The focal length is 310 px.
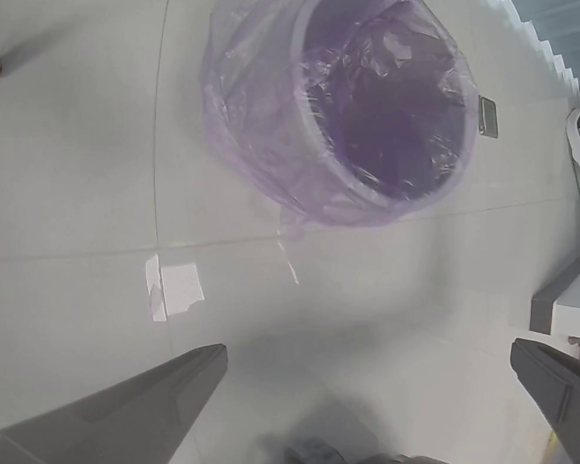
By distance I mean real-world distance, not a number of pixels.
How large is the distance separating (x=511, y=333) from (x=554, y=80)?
1.22 m

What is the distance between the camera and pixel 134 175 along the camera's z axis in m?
0.37

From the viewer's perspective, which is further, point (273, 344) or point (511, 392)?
point (511, 392)

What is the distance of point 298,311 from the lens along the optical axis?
1.597 ft

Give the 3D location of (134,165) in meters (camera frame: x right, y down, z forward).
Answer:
(-0.195, -0.077, 0.365)

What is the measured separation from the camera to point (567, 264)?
3.607ft

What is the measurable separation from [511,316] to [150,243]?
105.0cm

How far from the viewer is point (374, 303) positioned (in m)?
0.56

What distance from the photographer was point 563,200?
1.02 metres

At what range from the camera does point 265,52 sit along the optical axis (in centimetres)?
21.7

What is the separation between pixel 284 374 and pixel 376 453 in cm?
34.3

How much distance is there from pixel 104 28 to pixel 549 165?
4.684 ft

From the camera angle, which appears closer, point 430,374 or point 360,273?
point 360,273

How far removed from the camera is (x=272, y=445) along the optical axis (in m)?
0.48

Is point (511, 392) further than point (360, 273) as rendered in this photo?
Yes

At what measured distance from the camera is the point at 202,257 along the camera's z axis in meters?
0.41

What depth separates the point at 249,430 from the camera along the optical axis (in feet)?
1.50

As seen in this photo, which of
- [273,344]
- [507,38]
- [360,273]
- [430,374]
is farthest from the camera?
[507,38]

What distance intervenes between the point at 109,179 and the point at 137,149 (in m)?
0.05

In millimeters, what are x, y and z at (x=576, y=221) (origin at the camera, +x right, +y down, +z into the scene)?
(1444, -16, 1131)

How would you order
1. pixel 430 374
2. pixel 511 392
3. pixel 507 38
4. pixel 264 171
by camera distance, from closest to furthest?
pixel 264 171, pixel 430 374, pixel 507 38, pixel 511 392

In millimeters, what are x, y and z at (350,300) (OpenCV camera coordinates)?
(103, 123, 533)

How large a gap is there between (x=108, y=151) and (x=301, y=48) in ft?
0.91
